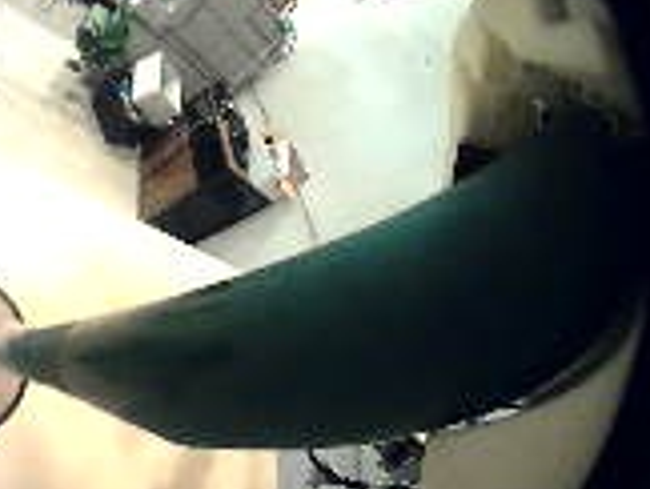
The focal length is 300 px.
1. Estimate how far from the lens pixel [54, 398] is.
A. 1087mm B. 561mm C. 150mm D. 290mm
D
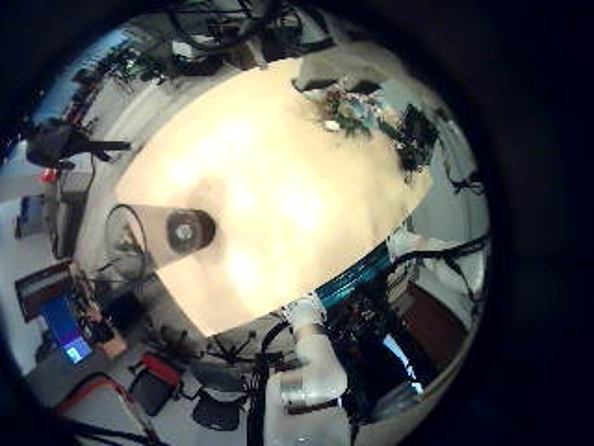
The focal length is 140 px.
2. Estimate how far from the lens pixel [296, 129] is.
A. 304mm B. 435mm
A
